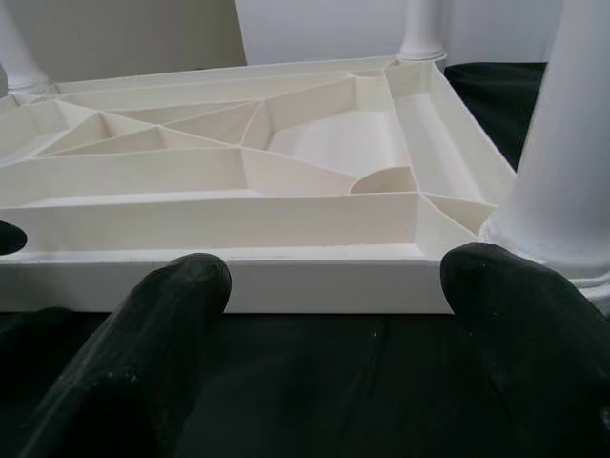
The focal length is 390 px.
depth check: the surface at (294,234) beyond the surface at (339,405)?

yes

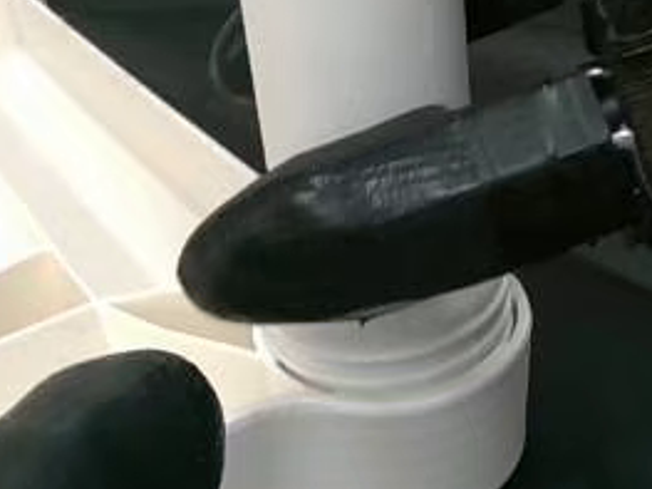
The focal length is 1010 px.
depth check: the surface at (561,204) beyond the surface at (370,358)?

no

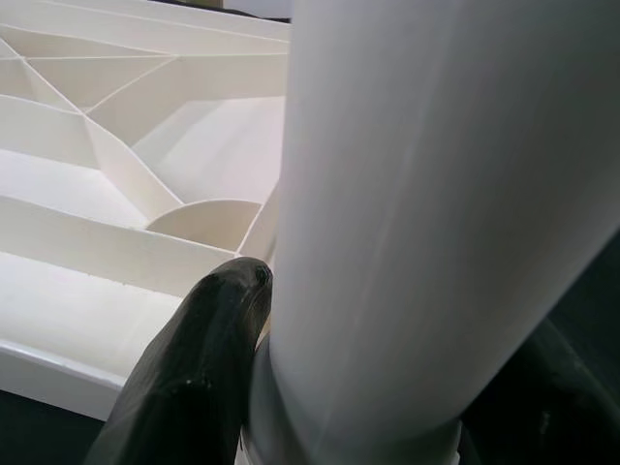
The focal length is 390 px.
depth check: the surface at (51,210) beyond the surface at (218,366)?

yes

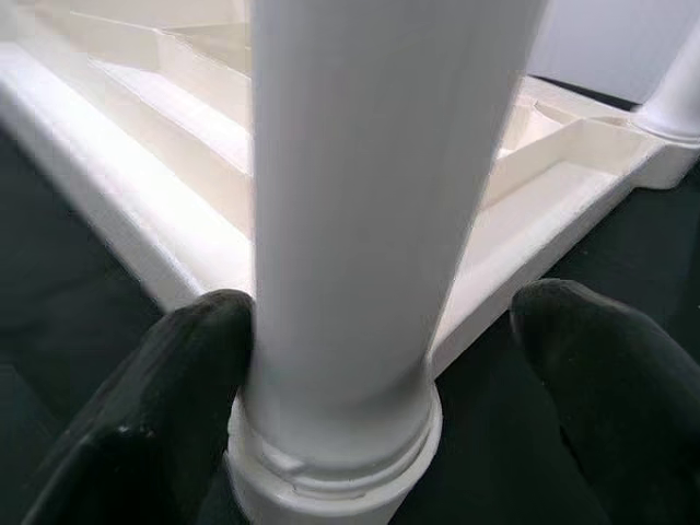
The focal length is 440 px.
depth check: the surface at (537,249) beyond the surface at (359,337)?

yes

